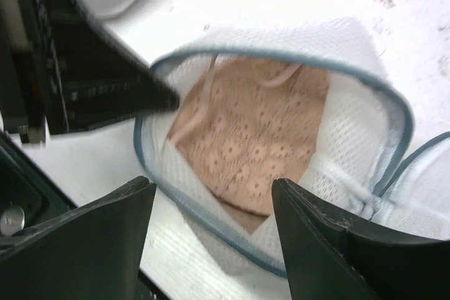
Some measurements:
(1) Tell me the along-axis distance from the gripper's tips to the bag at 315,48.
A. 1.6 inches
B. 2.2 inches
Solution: B. 2.2 inches
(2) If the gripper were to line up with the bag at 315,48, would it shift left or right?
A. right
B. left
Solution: A. right
